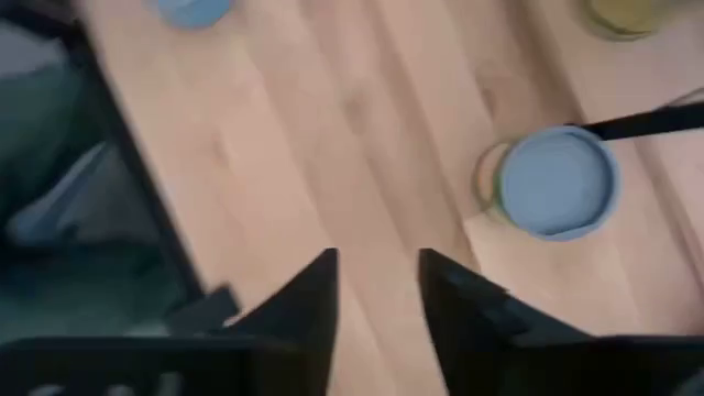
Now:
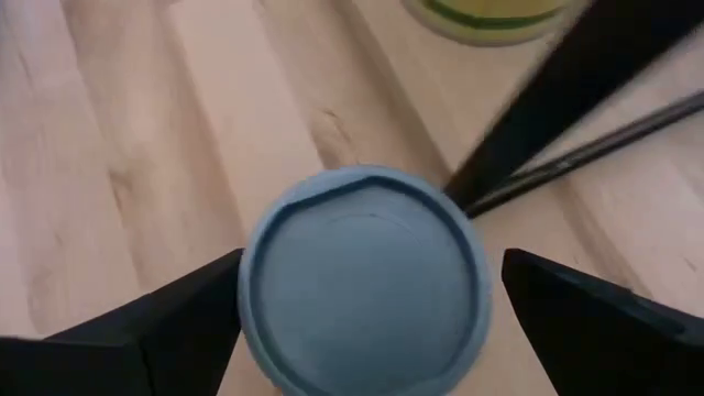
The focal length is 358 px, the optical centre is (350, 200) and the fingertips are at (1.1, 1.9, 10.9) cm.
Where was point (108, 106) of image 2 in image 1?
[332, 54]
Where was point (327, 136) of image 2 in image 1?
[487, 81]
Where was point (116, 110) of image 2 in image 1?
[339, 57]
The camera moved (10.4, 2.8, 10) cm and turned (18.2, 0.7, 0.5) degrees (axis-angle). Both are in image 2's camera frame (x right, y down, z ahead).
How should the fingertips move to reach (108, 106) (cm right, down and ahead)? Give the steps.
Same point in image 1: (332, 54)
Lens distortion: small
Without the rotation = (332, 54) rotated by (-18.2, -0.7, -0.5) degrees = (328, 175)
Disparity in x = 328 - 108 = 220 px
Pixels from centre = 328 - 350 = -22 px
Depth = (focal length × move right - pixels from centre × move ahead) / disparity = (358 × 10.4 - (-22) × 10) / 220 = (3723.2 - (-220)) / 220 = 3943.2 / 220 = 17.9 cm
Right of the camera ≈ -12.3 cm
Down from the camera ≈ -4.8 cm
From the fingertips = (right, down, depth) - fingertips = (-12.3, -4.8, 17.9) - (1.1, 1.9, 10.9) = (-13.4, -6.7, 7.0) cm
Would closing now pinch that exact spot? no
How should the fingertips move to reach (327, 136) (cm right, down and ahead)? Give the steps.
Same point in image 1: (487, 81)
Lens distortion: small
Without the rotation = (487, 81) rotated by (-18.2, -0.7, -0.5) degrees = (475, 198)
Disparity in x = 475 - 327 = 148 px
Pixels from centre = 475 - 350 = 125 px
Depth = (focal length × move right - pixels from centre × move ahead) / disparity = (358 × 10.4 - 125 × 10) / 148 = (3723.2 - 1250) / 148 = 2473.2 / 148 = 16.7 cm
Right of the camera = (x - centre x) × depth / focal length = (327 - 350) × 16.7 / 358 = -1.1 cm
Down from the camera = (y - centre y) × depth / focal length = (136 - 200) × 16.7 / 358 = -3.0 cm
From the fingertips = (right, down, depth) - fingertips = (-1.1, -3.0, 16.7) - (1.1, 1.9, 10.9) = (-2.2, -4.9, 5.8) cm
Would closing now pinch that exact spot? no
